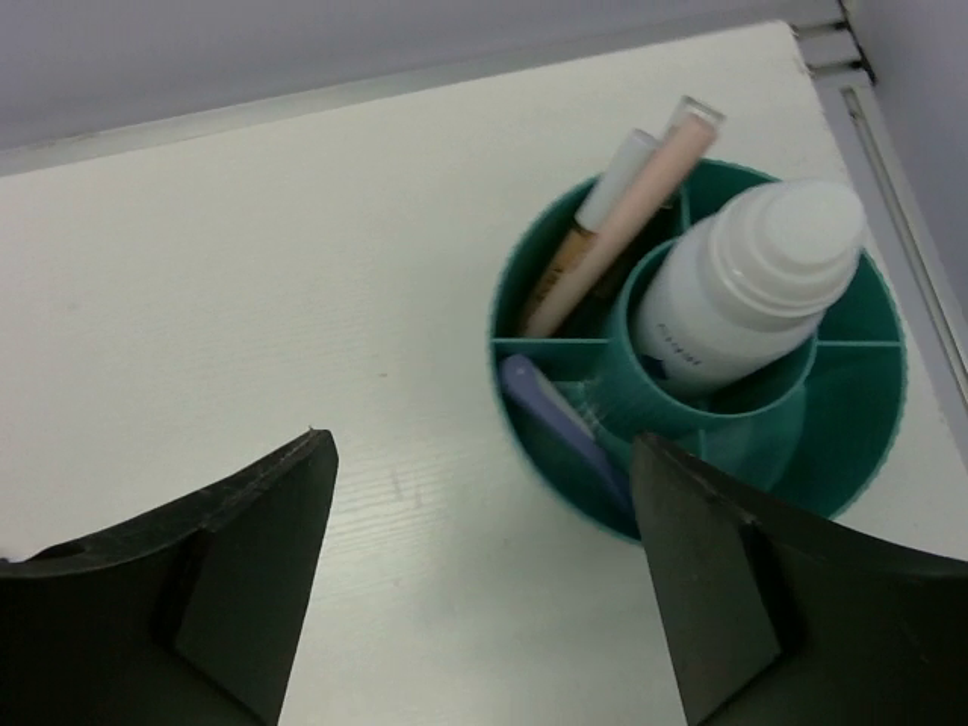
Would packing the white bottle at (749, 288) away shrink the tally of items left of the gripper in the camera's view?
No.
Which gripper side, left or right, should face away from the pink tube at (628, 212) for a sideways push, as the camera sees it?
Left.
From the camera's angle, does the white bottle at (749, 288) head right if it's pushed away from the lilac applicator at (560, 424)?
Yes.
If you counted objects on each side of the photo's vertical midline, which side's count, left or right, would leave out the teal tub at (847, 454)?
Left.
